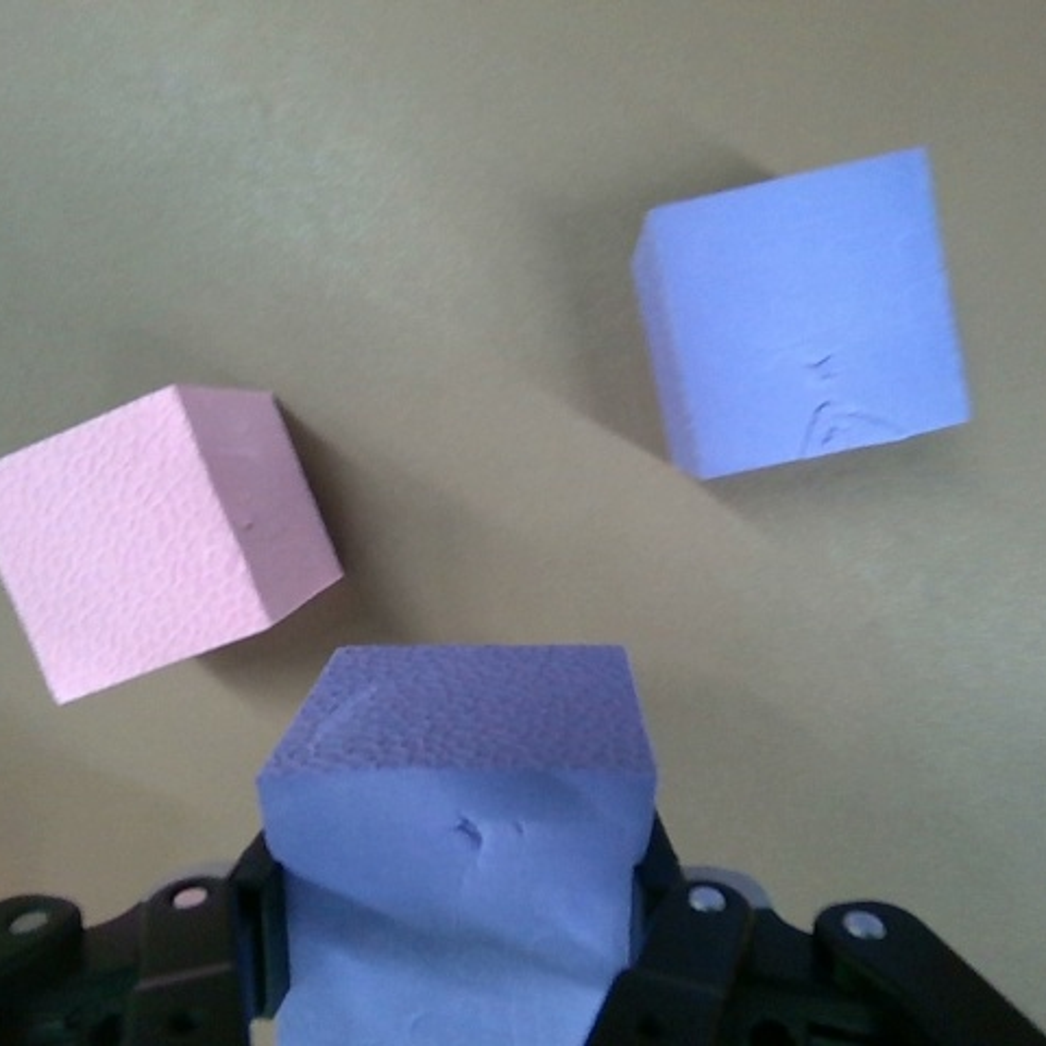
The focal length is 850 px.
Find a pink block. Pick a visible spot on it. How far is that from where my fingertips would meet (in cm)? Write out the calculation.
Where the fingertips would meet: pixel (470, 851), depth ≈ 16.4 cm
Pink block: pixel (149, 534), depth ≈ 19.8 cm
Forward = object depth - fingertip depth = 19.8 - 16.4 = 3.4 cm
Right of the fingertips ≈ -7.8 cm
Down from the fingertips ≈ -6.2 cm
Total distance = √(forward² + right² + down²) = √(3.4² + (-7.8)² + (-6.2)²) = 10.5 cm
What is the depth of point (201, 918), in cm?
10.9
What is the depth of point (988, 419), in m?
0.241
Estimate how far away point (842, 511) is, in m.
0.247
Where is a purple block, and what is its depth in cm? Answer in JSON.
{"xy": [460, 818], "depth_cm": 12.2}
